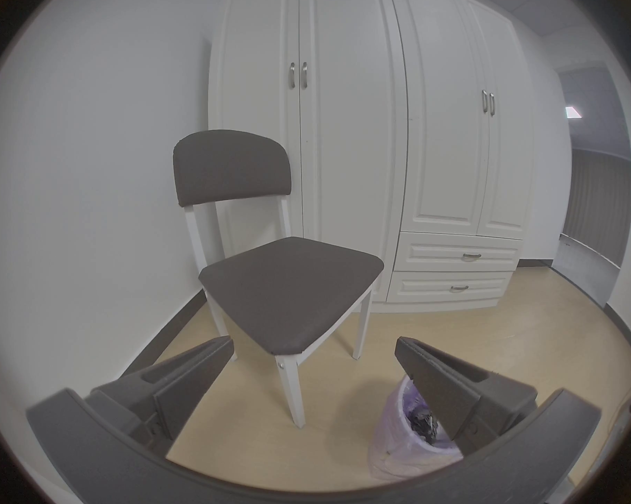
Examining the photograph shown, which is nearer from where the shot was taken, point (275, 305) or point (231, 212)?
point (275, 305)

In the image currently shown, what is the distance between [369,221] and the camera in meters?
0.700

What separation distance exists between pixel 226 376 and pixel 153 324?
0.396m

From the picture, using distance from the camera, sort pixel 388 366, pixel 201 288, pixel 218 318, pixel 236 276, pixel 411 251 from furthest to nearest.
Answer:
pixel 201 288 > pixel 411 251 > pixel 388 366 > pixel 218 318 > pixel 236 276

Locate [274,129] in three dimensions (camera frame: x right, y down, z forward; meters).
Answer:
(-0.152, -0.463, 0.589)

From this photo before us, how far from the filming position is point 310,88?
0.516 meters

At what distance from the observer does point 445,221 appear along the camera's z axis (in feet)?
2.169

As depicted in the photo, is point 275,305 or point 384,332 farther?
point 384,332

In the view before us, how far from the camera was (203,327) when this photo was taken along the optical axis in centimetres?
76.7

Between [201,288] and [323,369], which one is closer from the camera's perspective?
[323,369]

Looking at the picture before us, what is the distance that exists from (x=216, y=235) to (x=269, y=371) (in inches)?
33.89

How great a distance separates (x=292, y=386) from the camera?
0.287m

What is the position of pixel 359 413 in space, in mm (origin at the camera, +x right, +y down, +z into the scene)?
(140, 511, 441)

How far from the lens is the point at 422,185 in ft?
2.030

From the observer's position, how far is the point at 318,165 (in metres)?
0.633

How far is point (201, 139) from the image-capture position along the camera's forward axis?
0.368 m

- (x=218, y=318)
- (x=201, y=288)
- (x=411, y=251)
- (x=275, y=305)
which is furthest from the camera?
(x=201, y=288)

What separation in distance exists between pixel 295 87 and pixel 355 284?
712 millimetres

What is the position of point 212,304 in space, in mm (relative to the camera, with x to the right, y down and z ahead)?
(-322, 165, 502)

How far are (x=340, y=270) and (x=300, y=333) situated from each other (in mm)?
203

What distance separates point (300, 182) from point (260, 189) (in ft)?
0.615

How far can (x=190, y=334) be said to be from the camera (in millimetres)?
710

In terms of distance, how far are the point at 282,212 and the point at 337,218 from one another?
21.8cm
